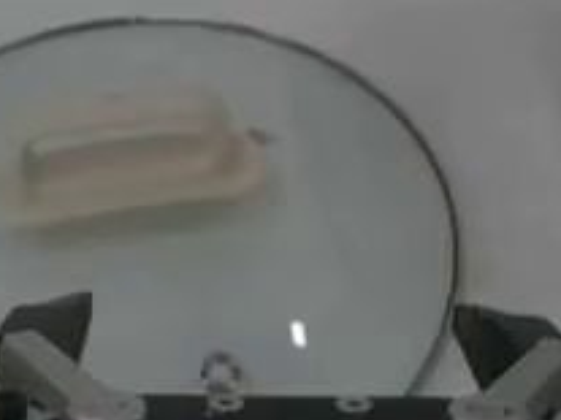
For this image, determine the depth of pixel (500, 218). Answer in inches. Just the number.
15.3
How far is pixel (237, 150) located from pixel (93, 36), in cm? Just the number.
14.3
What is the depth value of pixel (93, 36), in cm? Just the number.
45.9
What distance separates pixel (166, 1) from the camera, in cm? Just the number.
48.8
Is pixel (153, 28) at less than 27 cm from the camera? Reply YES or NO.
NO
